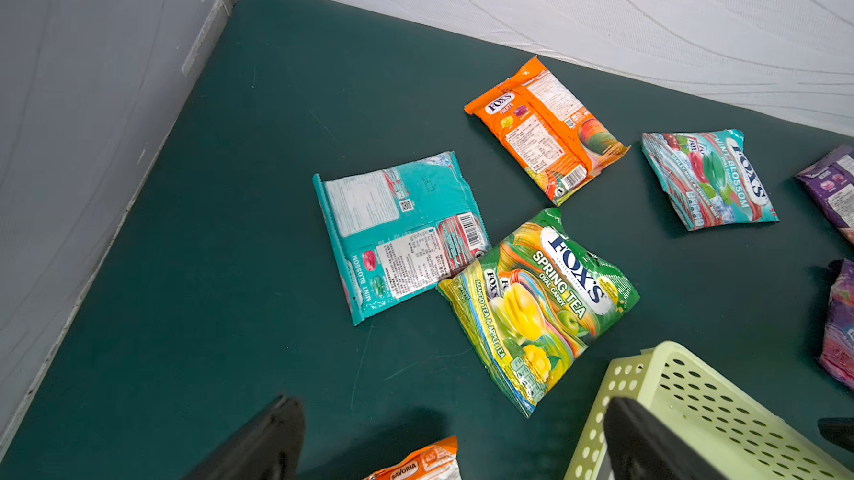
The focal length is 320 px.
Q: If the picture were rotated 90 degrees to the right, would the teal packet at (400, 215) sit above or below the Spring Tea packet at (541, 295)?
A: Above.
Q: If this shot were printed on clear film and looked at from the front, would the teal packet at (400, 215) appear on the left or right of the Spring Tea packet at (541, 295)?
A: Left.
